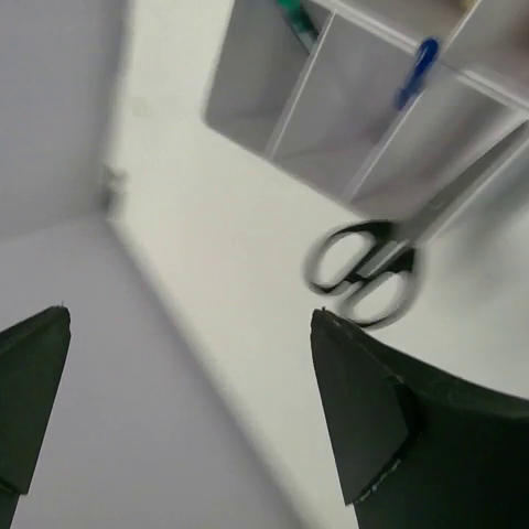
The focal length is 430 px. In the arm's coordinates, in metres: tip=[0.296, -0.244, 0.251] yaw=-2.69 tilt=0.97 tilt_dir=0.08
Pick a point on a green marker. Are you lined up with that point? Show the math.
Green marker: pixel (299, 17)
Going straight down, the gripper lands at: (453, 195)
Gap right in the picture ~ -0.094 m
Gap up in the picture ~ 0.082 m
Picture right, in the arm's axes = (cos(yaw), sin(yaw)) = (cos(-2.69), sin(-2.69)) = (-0.900, -0.436)
Picture up, in the arm's axes = (-sin(yaw), cos(yaw)) = (0.436, -0.900)
Move = gap right * picture right + gap up * picture up = -0.094 * (-0.900, -0.436) + 0.082 * (0.436, -0.900) = (0.120, -0.033) m
New position = tip + move = (0.296, -0.244) + (0.120, -0.033) = (0.416, -0.277) m
Length of the move = sqrt(0.120**2 + (-0.033)**2) = 0.124 m
Lined up (within 0.02 m)? 0.124 >= 0.02, so no
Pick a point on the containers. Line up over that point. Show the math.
Containers: pixel (322, 110)
Going straight down, the gripper lands at: (453, 195)
Gap right in the picture ~ -0.076 m
Gap up in the picture ~ 0.035 m
Picture right, in the arm's axes = (cos(yaw), sin(yaw)) = (cos(-2.69), sin(-2.69)) = (-0.900, -0.436)
Picture up, in the arm's axes = (-sin(yaw), cos(yaw)) = (0.436, -0.900)
Move = gap right * picture right + gap up * picture up = -0.076 * (-0.900, -0.436) + 0.035 * (0.436, -0.900) = (0.084, 0.002) m
New position = tip + move = (0.296, -0.244) + (0.084, 0.002) = (0.380, -0.242) m
Length of the move = sqrt(0.084**2 + 0.002**2) = 0.084 m
Lined up already (within 0.02 m)? 0.084 >= 0.02, so no
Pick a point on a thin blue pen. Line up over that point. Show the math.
Thin blue pen: pixel (421, 66)
Going straight down, the gripper lands at: (453, 195)
Gap right in the picture ~ -0.016 m
Gap up in the picture ~ 0.066 m
Picture right, in the arm's axes = (cos(yaw), sin(yaw)) = (cos(-2.69), sin(-2.69)) = (-0.900, -0.436)
Picture up, in the arm's axes = (-sin(yaw), cos(yaw)) = (0.436, -0.900)
Move = gap right * picture right + gap up * picture up = -0.016 * (-0.900, -0.436) + 0.066 * (0.436, -0.900) = (0.043, -0.052) m
New position = tip + move = (0.296, -0.244) + (0.043, -0.052) = (0.339, -0.296) m
Length of the move = sqrt(0.043**2 + (-0.052)**2) = 0.067 m
Lined up already (within 0.02 m)? 0.067 >= 0.02, so no
